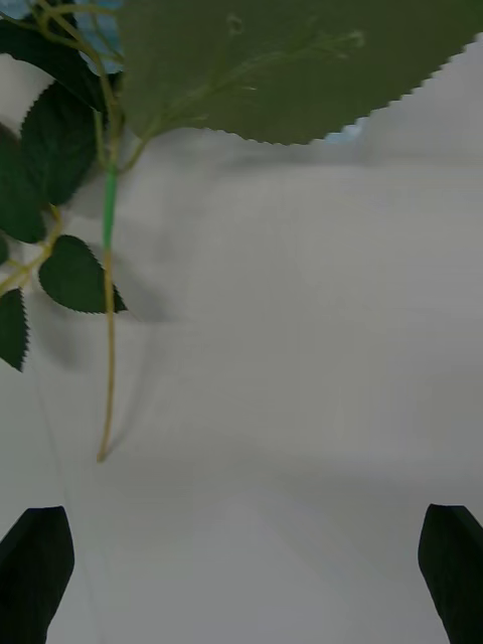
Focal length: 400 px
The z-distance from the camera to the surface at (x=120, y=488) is 247 mm.
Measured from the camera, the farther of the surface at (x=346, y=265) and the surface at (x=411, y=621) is the surface at (x=411, y=621).
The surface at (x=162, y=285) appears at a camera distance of 207 mm.
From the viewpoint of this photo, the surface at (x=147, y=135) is 149 mm away.
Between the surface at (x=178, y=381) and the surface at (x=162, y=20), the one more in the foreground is the surface at (x=162, y=20).
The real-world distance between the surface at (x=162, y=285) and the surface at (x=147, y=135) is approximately 78 mm.
